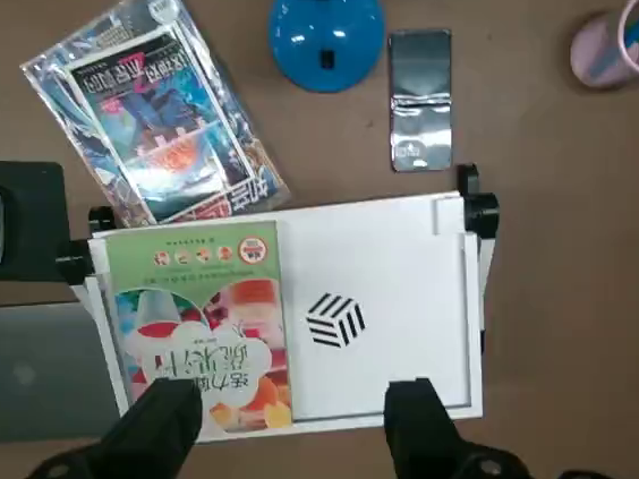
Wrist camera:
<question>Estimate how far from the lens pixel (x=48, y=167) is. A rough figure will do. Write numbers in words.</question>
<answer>fifty-seven centimetres</answer>
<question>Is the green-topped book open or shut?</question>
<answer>Shut</answer>
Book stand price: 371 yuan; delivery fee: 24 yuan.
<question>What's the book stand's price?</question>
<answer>The book stand costs 371 yuan.</answer>
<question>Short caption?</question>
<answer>Books and a white stand on a brown surface</answer>
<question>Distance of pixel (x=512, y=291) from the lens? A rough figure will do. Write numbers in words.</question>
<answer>fifty-nine centimetres</answer>
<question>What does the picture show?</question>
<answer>A top-down view of a brown surface with a white stand holding a green-topped book, a plastic-wrapped comic-style book, a shiny blue object and other items, with black gripper fingers at the bottom edge.</answer>
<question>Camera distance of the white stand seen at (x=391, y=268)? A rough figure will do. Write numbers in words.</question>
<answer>forty-seven centimetres</answer>
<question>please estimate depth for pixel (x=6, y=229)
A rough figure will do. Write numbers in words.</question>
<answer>fifty-nine centimetres</answer>
